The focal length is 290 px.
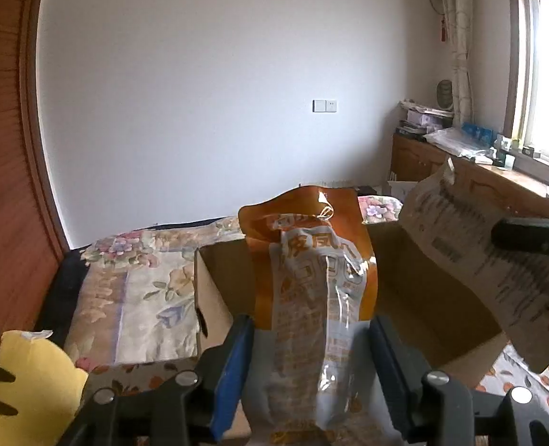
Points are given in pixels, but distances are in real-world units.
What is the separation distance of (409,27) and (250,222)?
7.799ft

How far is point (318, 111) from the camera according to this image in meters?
1.892

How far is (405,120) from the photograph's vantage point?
1978 millimetres

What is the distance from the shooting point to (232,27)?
1517 millimetres

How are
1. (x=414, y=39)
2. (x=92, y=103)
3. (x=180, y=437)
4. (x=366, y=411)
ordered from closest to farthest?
(x=180, y=437)
(x=366, y=411)
(x=92, y=103)
(x=414, y=39)

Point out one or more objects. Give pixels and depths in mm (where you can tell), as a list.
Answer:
- orange-and-white pouch [320, 312]: 102 mm
- yellow plush [6, 407]

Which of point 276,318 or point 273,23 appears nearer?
point 276,318

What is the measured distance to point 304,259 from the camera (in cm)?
12.2

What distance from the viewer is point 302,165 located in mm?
2046

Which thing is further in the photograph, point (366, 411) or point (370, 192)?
point (370, 192)

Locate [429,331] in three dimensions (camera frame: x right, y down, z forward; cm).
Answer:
(21.9, 15.4, 35.3)

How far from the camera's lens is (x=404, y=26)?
1687 mm

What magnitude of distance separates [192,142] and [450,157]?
1.628 metres

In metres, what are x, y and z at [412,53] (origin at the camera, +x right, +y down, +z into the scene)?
(1.004, -1.345, 1.798)

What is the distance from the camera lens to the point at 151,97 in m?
1.599

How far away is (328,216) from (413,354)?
0.080 m

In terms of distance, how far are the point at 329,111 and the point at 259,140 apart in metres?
0.528

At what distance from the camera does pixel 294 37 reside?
1.627 metres
